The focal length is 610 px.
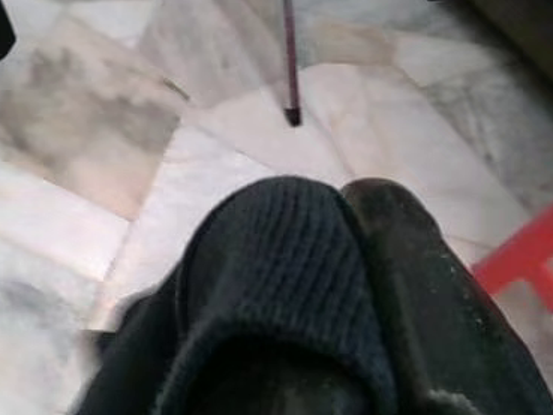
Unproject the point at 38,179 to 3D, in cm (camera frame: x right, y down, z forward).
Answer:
(-37.6, -4.5, 93.2)

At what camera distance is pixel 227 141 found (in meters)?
1.048

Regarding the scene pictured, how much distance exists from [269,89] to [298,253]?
3.630 feet

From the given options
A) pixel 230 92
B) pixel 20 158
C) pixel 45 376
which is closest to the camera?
pixel 45 376

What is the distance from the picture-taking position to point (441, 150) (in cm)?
112.9

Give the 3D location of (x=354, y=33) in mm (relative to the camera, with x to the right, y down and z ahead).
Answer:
(161, -363, 1293)

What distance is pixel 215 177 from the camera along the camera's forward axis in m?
0.997

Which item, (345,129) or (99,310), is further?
(345,129)

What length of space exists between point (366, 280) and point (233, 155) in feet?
3.203

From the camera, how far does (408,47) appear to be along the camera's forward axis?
4.255 ft

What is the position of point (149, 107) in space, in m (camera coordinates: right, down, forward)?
(-0.226, -0.177, 1.064)

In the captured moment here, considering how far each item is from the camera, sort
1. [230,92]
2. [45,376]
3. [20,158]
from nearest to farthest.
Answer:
[45,376] → [20,158] → [230,92]

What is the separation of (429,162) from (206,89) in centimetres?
42.5

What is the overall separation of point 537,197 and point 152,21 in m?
0.795

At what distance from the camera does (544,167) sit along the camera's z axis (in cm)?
115.1

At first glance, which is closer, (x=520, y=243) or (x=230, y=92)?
(x=520, y=243)

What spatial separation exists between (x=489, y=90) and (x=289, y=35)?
1.529ft

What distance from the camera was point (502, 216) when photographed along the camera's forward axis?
1.057 metres

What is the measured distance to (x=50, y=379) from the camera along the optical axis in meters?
0.760

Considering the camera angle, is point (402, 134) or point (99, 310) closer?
point (99, 310)

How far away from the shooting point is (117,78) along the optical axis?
109.2 cm

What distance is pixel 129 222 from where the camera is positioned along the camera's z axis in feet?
3.008

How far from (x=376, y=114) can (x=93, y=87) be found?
522mm
